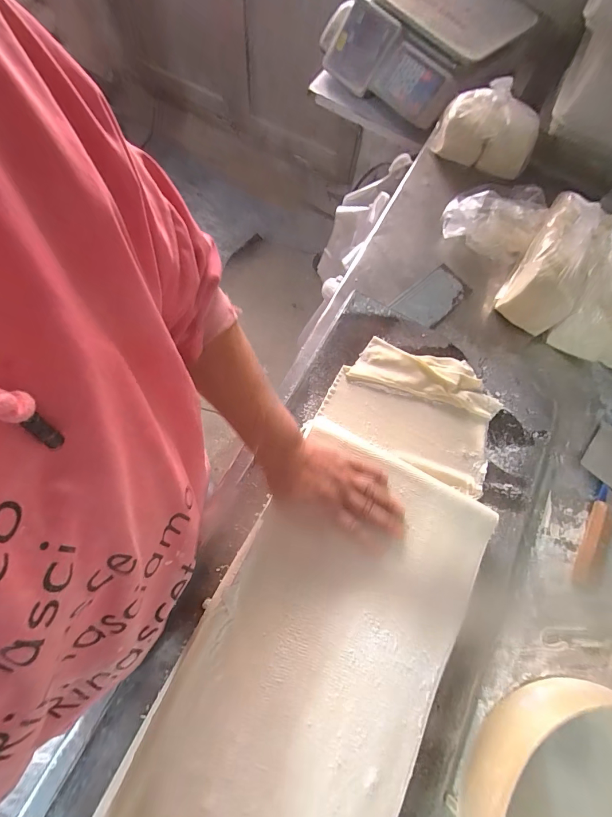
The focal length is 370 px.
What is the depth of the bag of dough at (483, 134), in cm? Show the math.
Endpoints: (511, 77), (466, 167)
Physical size ≈ 17.1 cm
Size in pixels = √((511 - 466)² + (167 - 77)²) = 101 px
Depth = focal length · physical size / size in pixels = 370 · 17.1 / 101 = 62.6 cm
